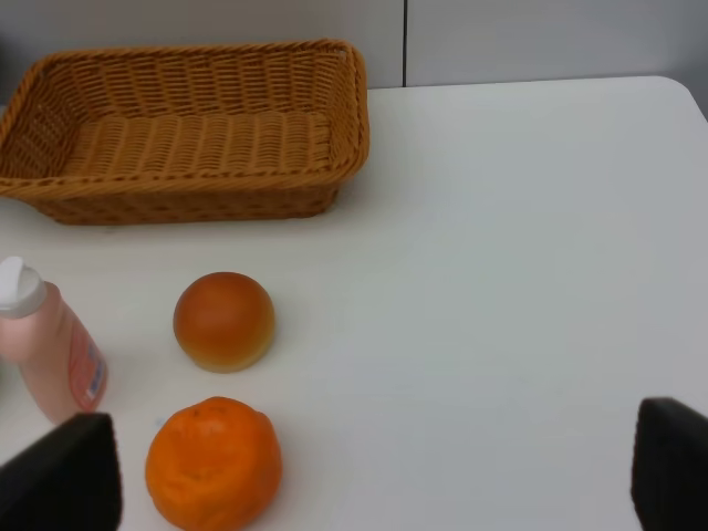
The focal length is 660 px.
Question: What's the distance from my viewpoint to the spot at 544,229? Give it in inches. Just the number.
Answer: 20.7

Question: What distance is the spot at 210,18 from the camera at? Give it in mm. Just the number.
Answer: 610

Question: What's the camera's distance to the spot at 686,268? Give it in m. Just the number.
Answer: 0.491

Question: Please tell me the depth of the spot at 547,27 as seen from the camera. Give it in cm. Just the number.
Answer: 62.3

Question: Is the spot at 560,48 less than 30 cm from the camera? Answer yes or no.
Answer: no

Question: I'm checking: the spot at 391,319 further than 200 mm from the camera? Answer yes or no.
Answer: yes

